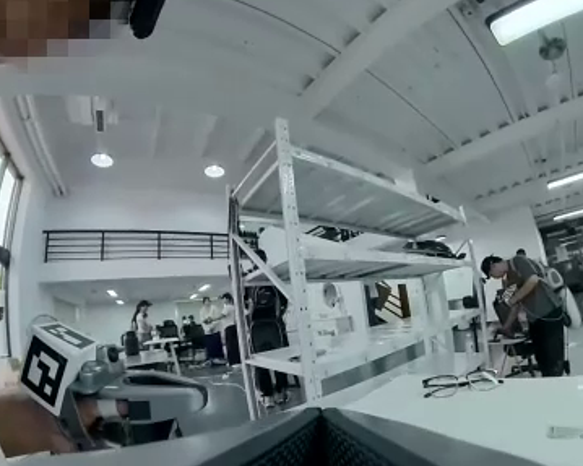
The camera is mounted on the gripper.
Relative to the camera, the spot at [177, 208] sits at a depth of 22 ft.
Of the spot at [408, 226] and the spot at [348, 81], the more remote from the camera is the spot at [408, 226].
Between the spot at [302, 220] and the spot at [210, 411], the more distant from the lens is the spot at [210, 411].
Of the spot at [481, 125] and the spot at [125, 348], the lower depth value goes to the spot at [125, 348].
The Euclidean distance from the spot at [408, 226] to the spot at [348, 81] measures 4 ft.
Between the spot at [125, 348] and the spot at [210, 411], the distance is 4 ft.
